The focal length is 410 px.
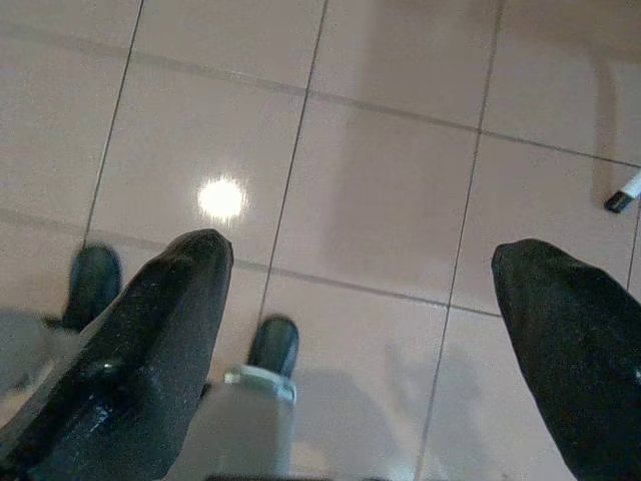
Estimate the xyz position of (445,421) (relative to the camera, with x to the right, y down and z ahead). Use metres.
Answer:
(0.204, 0.309, 0.672)

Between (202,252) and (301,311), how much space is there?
1.950 ft

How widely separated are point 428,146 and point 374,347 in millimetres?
347

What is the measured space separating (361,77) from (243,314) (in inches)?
17.32

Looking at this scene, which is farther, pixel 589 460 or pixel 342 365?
pixel 342 365

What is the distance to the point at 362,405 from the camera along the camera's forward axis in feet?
2.176

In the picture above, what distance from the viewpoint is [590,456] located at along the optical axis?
6.8cm

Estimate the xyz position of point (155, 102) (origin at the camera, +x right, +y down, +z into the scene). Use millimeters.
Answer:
(-271, -215, 668)

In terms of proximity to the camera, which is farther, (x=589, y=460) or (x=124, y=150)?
(x=124, y=150)

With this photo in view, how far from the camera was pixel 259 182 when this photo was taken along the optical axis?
674 millimetres

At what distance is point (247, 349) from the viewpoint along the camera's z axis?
0.662m

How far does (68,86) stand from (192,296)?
2.442ft

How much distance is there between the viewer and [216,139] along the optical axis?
67.2 cm

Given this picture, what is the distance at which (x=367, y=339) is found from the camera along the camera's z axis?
0.672 m

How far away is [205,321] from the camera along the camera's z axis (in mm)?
83

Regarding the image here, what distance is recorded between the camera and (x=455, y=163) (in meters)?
0.693

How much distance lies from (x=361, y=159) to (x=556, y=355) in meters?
0.628

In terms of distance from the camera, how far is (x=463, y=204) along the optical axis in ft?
2.263

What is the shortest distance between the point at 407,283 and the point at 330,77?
1.208ft

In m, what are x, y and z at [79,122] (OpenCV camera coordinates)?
(-0.391, -0.180, 0.659)
